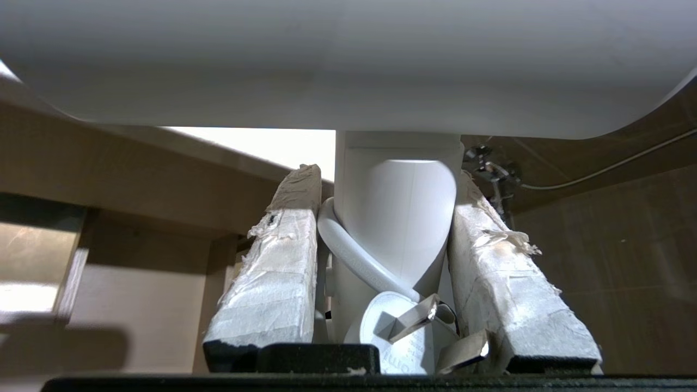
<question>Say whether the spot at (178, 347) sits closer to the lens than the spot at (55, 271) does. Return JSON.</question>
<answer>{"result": false}</answer>
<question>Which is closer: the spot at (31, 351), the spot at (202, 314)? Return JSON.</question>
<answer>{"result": "spot at (31, 351)"}</answer>
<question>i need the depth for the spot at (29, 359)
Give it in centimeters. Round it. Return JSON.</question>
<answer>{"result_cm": 57}</answer>
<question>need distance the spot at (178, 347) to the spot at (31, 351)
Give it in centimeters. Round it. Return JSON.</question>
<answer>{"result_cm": 23}</answer>
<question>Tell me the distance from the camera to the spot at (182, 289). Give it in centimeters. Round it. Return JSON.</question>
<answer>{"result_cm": 75}</answer>
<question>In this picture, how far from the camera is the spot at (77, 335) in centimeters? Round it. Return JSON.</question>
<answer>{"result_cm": 62}</answer>
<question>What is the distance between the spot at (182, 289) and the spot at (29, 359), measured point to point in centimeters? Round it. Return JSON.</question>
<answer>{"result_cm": 25}</answer>
